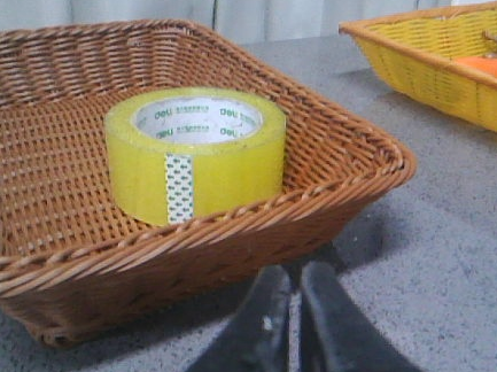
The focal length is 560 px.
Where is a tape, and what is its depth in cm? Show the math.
Location: (192, 153)
Endpoints: (108, 164), (283, 142)
Size in pixels = √((283 − 108)² + (164 − 142)²) = 176 px
True size ≈ 10.4 cm
Distance = focal length × true size ÷ size in pixels = 560 × 10.4 ÷ 176 = 33.1 cm
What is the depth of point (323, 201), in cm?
27.0
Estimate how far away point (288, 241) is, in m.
0.296
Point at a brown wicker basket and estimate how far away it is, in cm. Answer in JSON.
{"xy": [29, 234], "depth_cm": 32.1}
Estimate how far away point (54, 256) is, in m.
0.216
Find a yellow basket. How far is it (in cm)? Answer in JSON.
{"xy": [411, 49], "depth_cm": 50.5}
